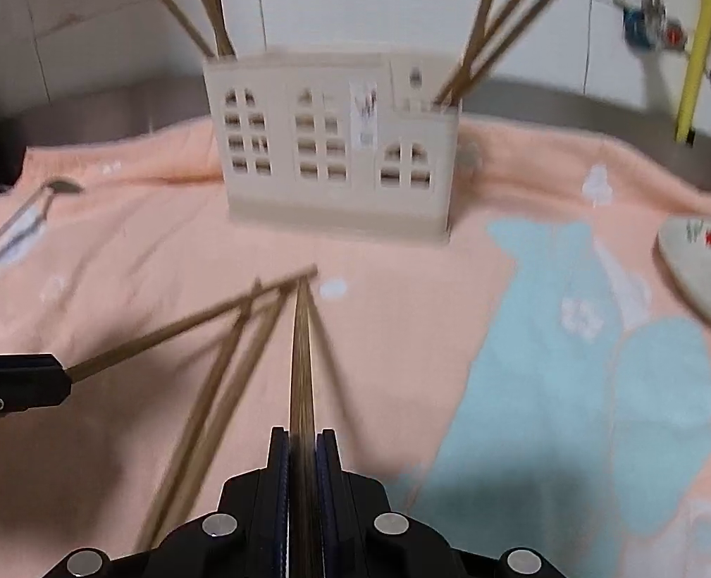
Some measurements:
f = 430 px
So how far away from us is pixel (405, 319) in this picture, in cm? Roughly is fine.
Approximately 27 centimeters.
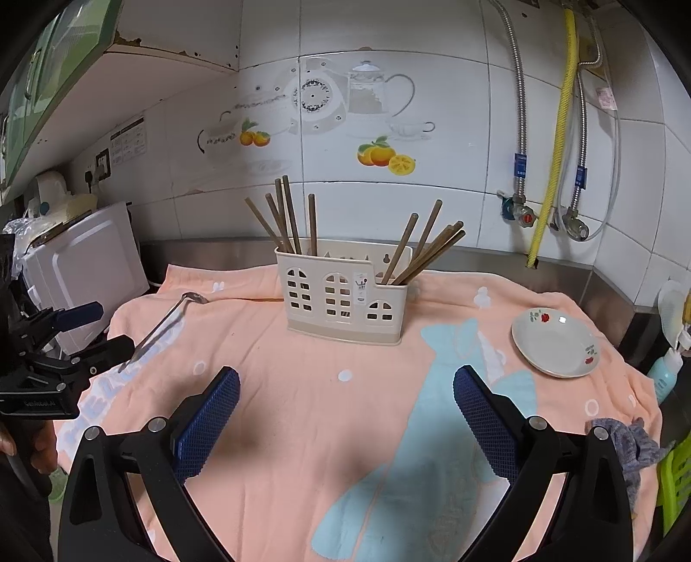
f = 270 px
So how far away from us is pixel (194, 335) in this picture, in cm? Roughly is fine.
Approximately 42 centimeters.
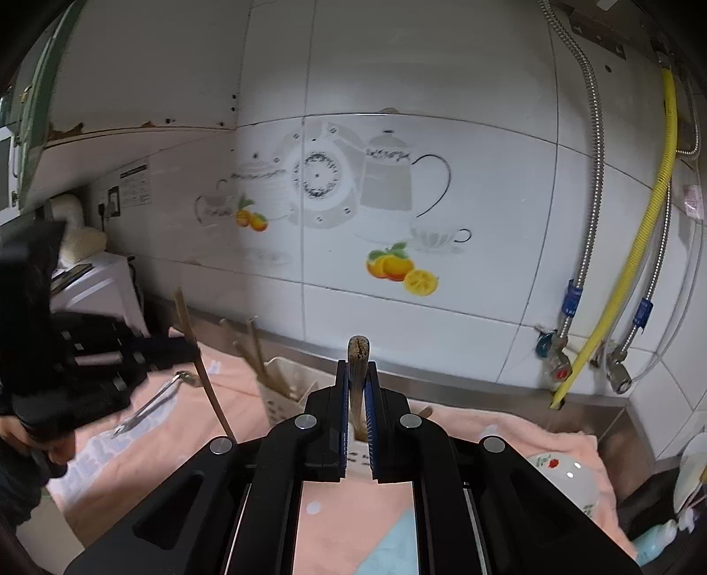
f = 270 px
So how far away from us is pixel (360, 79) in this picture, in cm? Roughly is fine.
Approximately 26 centimeters.
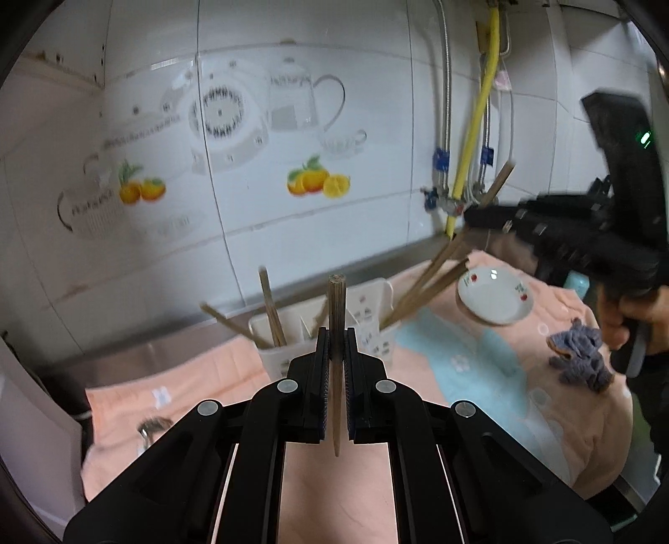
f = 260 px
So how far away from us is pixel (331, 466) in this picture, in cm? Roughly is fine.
Approximately 26 centimeters.
